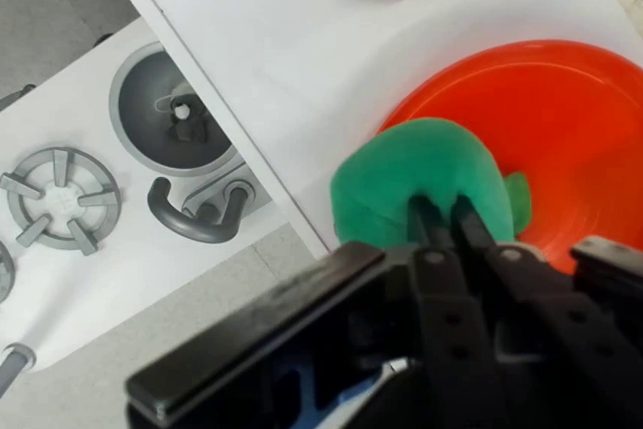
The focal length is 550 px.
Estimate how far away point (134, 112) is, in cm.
66.6
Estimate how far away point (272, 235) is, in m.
1.191
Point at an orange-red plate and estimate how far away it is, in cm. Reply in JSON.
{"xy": [621, 145], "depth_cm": 29.4}
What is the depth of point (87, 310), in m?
0.722
